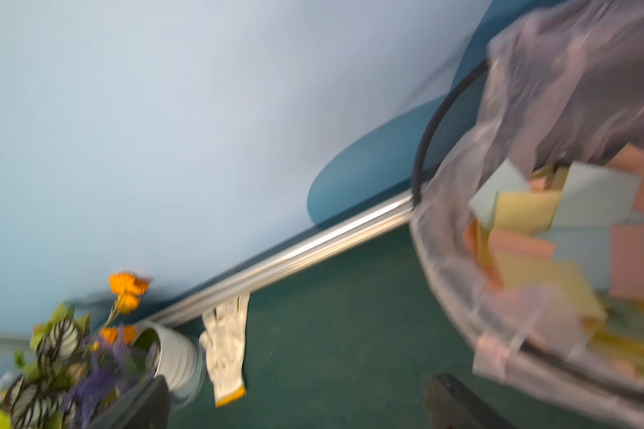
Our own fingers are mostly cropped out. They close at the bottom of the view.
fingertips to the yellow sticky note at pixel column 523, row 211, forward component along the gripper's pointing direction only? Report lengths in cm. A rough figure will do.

~19 centimeters

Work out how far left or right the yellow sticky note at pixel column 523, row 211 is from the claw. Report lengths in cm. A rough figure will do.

21 centimeters to the right

